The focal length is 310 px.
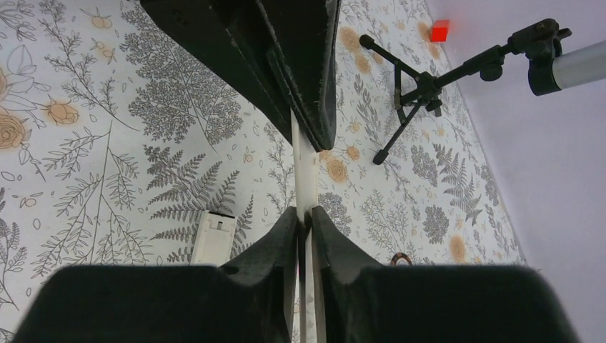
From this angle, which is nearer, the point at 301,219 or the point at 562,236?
the point at 301,219

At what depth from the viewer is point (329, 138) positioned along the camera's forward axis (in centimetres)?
13.2

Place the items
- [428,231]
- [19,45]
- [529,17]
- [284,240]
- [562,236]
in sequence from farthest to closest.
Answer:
[562,236] → [529,17] → [428,231] → [19,45] → [284,240]

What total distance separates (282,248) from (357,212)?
30.7 cm

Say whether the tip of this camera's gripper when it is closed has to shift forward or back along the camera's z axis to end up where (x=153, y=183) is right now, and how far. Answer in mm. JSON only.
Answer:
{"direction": "forward", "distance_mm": 123}

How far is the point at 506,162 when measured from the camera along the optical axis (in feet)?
1.933

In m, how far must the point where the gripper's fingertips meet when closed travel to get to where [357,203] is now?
0.252

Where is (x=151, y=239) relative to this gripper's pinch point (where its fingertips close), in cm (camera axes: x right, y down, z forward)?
(-13.1, 3.7, 11.3)

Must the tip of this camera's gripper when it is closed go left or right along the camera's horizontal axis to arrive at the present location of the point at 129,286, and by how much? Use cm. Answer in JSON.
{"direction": "left", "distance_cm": 1.8}

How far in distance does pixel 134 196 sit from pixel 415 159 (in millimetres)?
380

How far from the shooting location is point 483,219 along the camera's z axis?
21.24 inches

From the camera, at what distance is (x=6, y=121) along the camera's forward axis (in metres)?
0.229

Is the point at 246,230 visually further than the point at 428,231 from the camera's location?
No

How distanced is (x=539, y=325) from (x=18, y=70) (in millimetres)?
338

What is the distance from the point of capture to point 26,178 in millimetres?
227

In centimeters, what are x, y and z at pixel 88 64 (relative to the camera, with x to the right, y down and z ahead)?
(-18.9, -9.6, 26.5)

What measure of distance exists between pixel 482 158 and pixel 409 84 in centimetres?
21.7

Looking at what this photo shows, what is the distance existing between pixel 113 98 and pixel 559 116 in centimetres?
63.7

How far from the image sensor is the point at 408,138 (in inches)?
18.71

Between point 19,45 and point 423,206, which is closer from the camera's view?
point 19,45

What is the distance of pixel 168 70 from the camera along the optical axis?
0.301m

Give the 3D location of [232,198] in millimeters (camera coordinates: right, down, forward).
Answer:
(-73, 23, 308)

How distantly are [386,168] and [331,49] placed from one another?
349mm

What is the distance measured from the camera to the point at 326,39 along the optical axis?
8.6 cm

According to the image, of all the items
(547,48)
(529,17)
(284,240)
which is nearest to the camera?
(284,240)

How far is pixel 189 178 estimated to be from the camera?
11.39 inches

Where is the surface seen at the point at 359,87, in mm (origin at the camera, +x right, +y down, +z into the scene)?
(77, -124, 440)
